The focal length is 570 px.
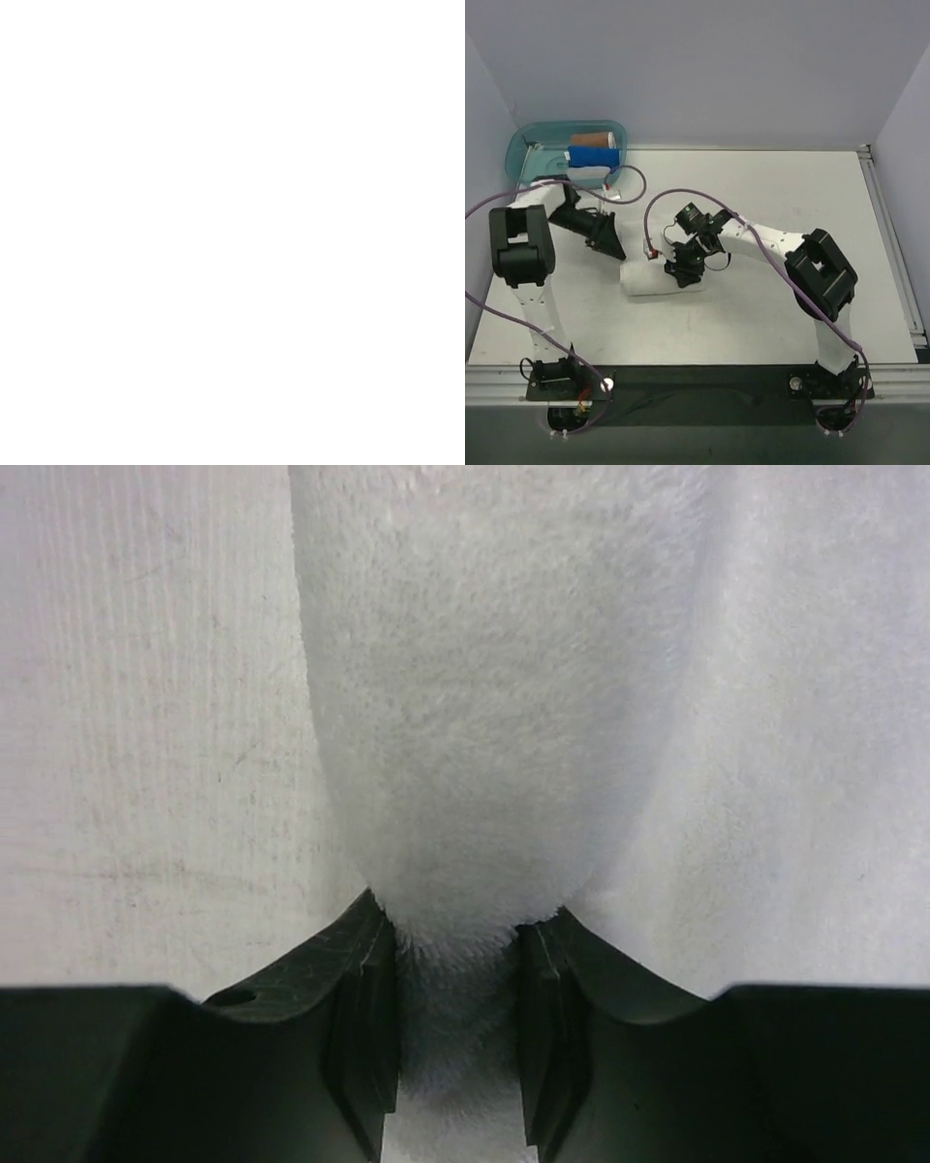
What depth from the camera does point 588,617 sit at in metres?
0.091

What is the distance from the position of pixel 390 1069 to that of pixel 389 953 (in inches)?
1.14

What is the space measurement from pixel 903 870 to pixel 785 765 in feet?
0.154

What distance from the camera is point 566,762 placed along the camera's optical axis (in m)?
0.097

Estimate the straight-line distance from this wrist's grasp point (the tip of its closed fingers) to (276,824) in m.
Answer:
0.070

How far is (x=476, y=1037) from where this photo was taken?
0.355 feet

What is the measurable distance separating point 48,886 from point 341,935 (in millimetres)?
164

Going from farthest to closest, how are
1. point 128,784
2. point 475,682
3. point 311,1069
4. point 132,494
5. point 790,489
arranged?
point 128,784
point 132,494
point 790,489
point 475,682
point 311,1069

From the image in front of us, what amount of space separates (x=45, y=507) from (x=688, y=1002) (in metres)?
0.218

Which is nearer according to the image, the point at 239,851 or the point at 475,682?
the point at 475,682

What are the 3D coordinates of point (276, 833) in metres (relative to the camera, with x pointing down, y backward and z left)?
(0.007, -0.187, 0.061)

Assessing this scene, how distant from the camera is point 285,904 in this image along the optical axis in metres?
0.193

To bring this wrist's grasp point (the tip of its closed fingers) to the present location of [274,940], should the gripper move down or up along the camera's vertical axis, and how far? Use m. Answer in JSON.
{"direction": "down", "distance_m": 0.026}

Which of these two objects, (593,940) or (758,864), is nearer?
(593,940)

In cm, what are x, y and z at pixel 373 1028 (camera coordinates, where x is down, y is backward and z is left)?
(3.8, -10.0, 1.5)

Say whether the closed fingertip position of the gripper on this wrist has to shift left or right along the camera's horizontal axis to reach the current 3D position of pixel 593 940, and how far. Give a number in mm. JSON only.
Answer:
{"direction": "right", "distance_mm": 25}

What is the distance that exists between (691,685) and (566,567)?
0.087 metres

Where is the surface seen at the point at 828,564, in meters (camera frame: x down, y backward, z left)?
(-0.065, -0.149, -0.097)

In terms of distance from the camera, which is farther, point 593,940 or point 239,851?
point 239,851

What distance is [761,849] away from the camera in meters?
0.169

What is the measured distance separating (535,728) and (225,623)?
0.123 meters

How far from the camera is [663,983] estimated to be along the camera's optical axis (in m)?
0.079

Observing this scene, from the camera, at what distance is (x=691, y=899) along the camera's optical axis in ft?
0.573

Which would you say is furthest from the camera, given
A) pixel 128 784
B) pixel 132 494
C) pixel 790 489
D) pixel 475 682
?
pixel 128 784

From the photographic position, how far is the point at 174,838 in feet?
0.630

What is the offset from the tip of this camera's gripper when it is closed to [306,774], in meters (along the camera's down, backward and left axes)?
(-0.030, -0.032, 0.046)

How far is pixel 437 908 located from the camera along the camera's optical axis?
9.9cm
